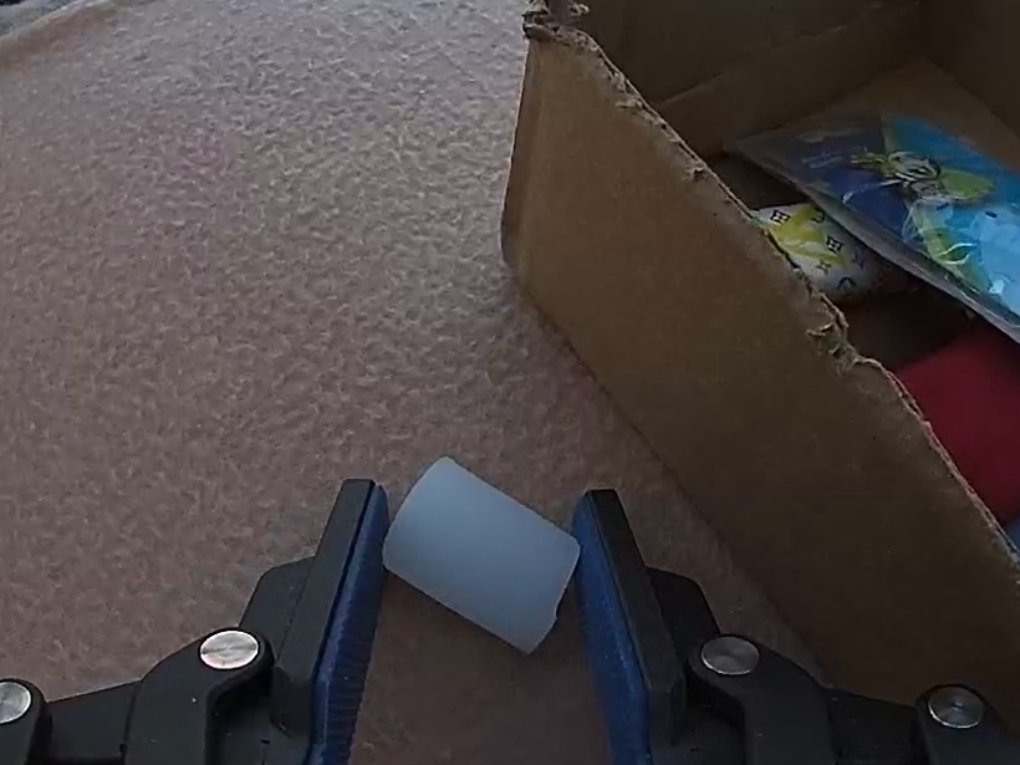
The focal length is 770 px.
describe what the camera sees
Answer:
A gripper with blue-padded jaws is around a whitish cylinder on a textured pinkish-brown surface, beside an open container holding a shiny blue packet and something red.
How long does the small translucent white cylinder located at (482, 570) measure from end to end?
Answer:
0.030 metres
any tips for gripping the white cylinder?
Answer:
Line the jaws up with its sides and close gently so it doesn't roll or slip out.
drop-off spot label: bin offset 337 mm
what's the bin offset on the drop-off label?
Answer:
The bin offset is 337 mm.
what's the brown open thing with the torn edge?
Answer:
a cardboard box
